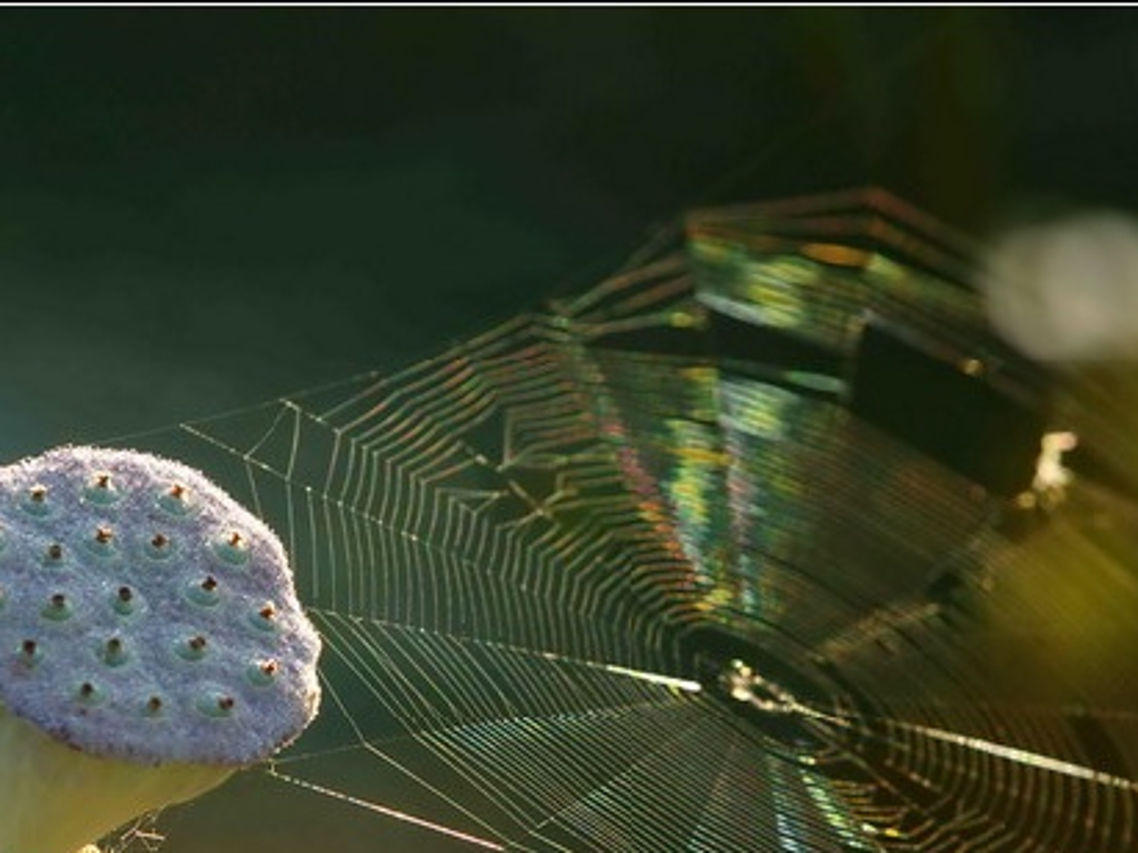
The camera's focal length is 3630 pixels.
how far away is the lotus seed pod at x=112, y=641 from the camera in this shot
I need it in millimetres. Just the number.
595
